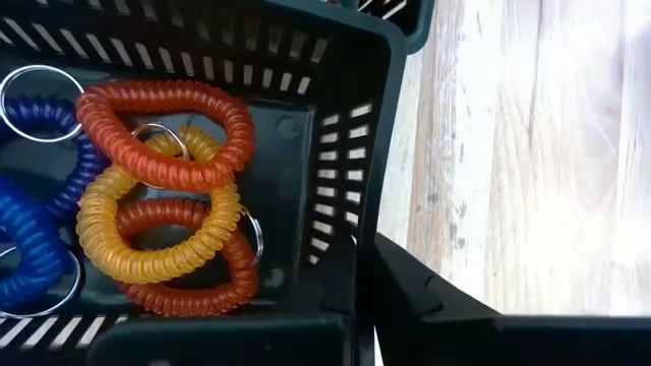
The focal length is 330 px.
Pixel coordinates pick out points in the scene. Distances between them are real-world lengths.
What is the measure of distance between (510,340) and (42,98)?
5.92 inches

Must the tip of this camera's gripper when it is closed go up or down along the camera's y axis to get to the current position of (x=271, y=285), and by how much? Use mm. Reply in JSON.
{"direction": "down", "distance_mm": 23}

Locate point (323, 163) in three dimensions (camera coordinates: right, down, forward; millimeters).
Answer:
(-2, -9, 130)

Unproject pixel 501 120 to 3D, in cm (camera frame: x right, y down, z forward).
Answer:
(9.2, -3.5, 17.3)

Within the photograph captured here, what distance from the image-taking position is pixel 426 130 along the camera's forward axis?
0.525 ft

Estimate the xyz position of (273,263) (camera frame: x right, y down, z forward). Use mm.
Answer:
(-23, 33, 139)

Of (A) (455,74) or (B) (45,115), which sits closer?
(B) (45,115)

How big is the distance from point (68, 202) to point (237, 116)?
0.065 metres

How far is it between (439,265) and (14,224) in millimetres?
168

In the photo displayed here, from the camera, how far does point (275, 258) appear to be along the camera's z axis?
5.50 inches

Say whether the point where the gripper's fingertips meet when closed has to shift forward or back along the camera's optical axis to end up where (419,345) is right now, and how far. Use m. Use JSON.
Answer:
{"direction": "back", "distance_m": 0.050}

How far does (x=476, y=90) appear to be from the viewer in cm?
16.8

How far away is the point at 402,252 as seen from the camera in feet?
0.293

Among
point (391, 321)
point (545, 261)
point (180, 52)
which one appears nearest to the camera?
point (391, 321)

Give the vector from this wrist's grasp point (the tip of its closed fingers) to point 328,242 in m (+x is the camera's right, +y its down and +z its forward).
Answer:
(-0.010, 0.002, 0.015)

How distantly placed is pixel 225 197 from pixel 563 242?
0.608ft

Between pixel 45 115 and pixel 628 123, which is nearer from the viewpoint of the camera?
pixel 45 115

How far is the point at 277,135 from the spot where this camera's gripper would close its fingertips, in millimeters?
59

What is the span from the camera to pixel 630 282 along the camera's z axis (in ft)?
0.658

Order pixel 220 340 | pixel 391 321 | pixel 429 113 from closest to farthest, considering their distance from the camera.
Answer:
pixel 220 340 < pixel 391 321 < pixel 429 113

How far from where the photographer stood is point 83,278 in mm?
120

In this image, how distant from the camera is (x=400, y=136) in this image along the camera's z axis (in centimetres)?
15.6

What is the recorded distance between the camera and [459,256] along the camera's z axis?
16.6 centimetres

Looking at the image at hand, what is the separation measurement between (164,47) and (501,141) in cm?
16.1

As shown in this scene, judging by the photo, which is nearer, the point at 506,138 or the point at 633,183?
the point at 506,138

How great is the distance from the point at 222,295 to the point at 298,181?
0.054 m

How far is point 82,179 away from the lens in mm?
113
